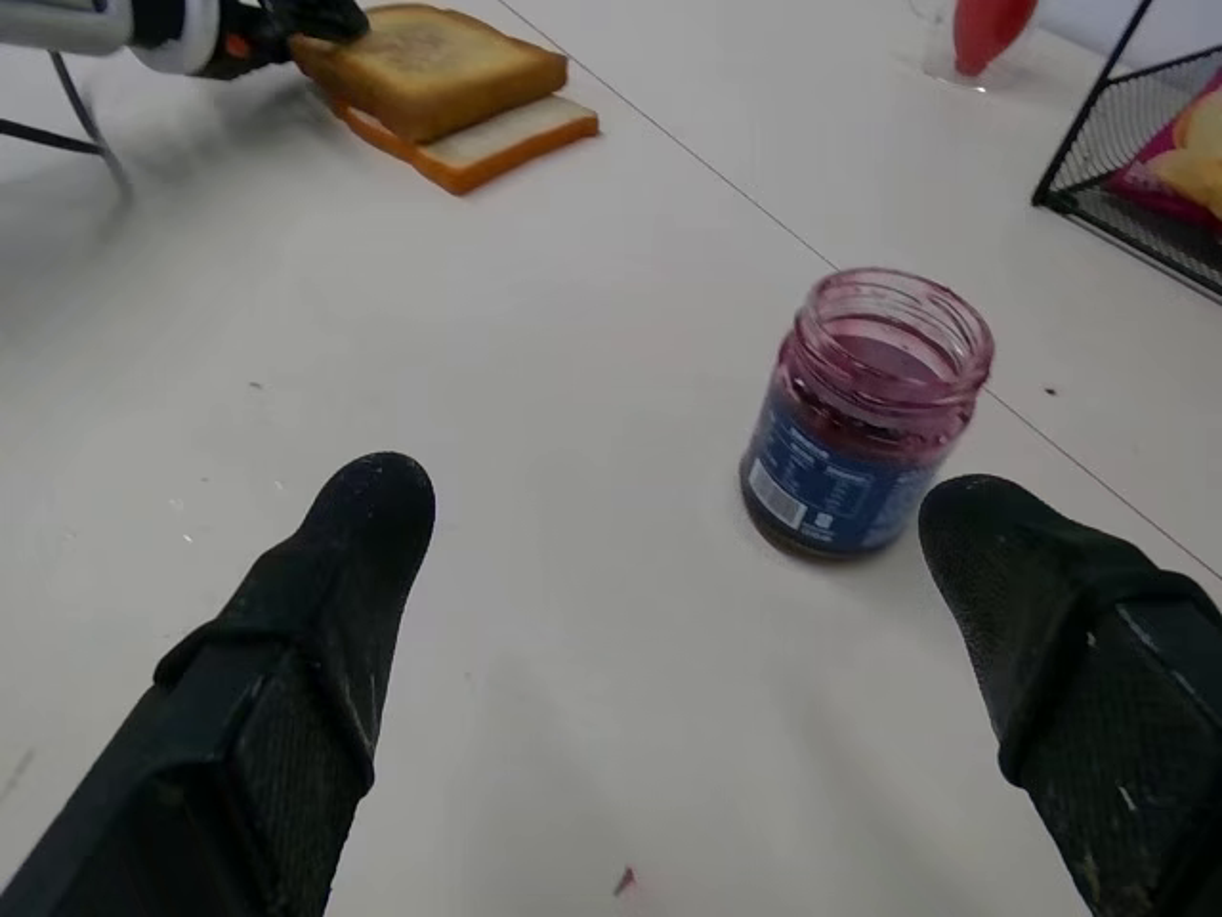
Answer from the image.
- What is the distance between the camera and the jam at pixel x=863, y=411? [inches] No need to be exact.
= 8
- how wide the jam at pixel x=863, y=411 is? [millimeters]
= 52
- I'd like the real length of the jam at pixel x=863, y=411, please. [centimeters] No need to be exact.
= 9
